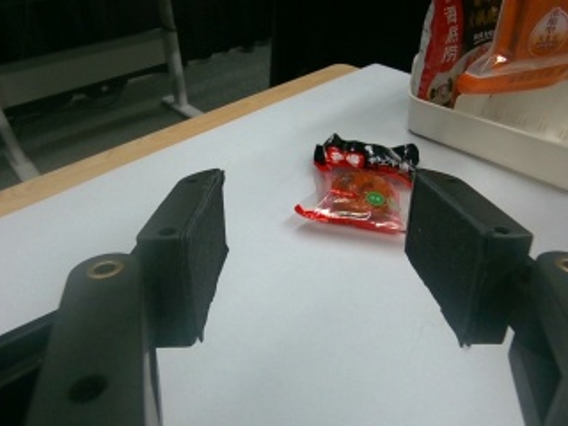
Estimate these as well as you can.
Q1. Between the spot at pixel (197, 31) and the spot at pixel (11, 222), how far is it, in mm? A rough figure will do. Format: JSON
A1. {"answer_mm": 2313}

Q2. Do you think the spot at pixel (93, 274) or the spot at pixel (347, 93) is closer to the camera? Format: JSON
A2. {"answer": "spot at pixel (93, 274)"}

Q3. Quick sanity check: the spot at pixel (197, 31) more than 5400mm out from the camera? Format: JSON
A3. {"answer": false}

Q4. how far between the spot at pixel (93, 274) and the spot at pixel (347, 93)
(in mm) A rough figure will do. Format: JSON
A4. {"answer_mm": 568}

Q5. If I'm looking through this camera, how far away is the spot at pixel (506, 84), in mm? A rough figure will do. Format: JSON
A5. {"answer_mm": 365}

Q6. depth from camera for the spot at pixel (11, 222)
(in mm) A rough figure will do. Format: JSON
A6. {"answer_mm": 358}

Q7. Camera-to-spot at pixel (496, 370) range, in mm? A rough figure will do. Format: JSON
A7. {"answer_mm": 251}

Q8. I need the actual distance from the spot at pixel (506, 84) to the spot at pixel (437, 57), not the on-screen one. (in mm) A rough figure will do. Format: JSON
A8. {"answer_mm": 89}

